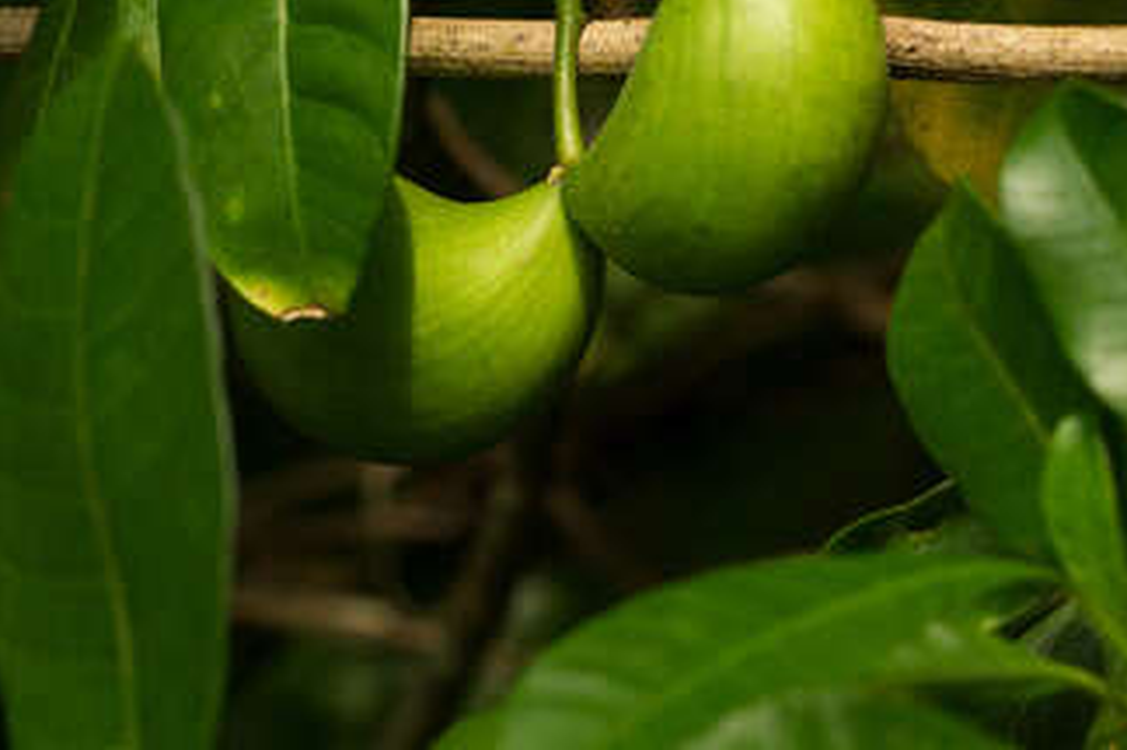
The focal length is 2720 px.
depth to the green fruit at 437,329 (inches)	19.1
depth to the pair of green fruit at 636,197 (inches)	19.0
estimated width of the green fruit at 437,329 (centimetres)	4.6
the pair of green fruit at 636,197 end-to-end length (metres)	0.126
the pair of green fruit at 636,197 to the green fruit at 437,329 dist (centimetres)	4.3
